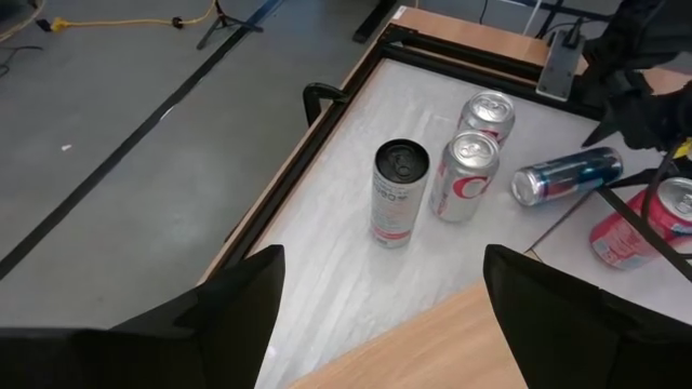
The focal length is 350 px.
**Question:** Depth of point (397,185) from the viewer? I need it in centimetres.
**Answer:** 33.1

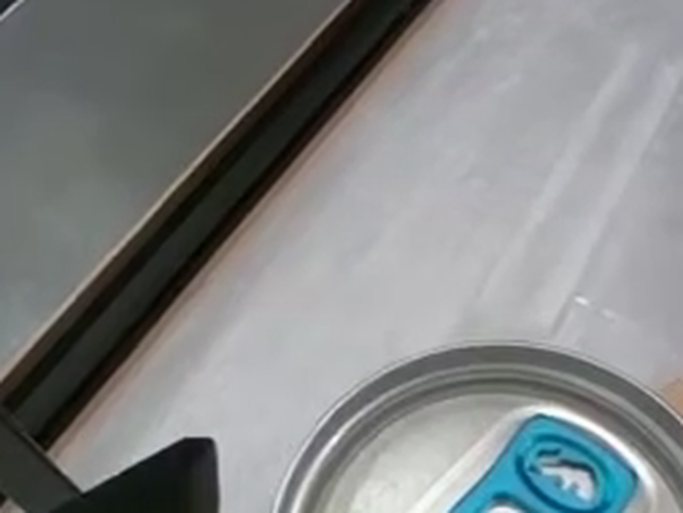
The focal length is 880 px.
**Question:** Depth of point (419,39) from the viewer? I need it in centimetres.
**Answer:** 40.9

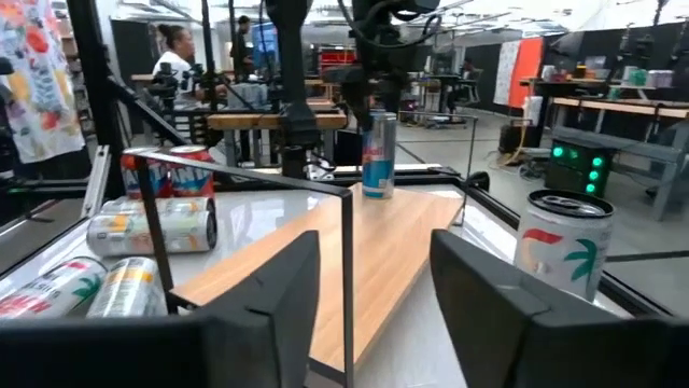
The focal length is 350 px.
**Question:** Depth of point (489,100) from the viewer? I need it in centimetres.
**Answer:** 450.1

